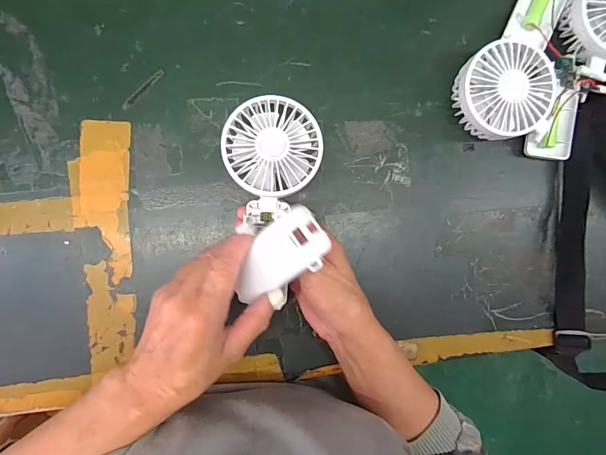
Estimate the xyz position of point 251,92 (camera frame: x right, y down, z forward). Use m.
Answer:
(-0.051, -0.132, 0.356)

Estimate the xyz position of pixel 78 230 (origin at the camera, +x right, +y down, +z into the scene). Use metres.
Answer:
(-0.214, 0.003, 0.346)

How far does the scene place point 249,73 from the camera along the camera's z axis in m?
0.356

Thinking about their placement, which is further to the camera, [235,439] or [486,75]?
[486,75]

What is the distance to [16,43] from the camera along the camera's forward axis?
13.08 inches

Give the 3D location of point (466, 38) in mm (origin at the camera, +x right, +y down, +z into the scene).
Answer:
(169, -195, 375)

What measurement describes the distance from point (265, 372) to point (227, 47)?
32.2 centimetres

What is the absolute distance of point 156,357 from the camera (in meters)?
0.255

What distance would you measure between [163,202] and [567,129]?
0.415 metres

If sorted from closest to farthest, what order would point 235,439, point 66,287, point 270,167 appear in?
point 235,439
point 270,167
point 66,287

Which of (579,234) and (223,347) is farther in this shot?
(579,234)

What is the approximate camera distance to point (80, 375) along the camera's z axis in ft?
1.151

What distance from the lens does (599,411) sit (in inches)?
45.96

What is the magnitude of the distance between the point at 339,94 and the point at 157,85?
0.582ft

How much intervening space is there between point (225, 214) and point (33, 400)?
25.2 centimetres

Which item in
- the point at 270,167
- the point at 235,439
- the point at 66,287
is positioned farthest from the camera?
the point at 66,287

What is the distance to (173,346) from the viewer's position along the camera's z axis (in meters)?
0.250

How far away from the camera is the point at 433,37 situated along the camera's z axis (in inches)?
14.57

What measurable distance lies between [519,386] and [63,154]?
4.401ft

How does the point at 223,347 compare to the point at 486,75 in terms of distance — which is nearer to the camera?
the point at 223,347

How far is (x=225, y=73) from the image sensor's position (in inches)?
13.94

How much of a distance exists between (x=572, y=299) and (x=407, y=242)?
0.181m

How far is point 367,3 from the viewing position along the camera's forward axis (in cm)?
36.0
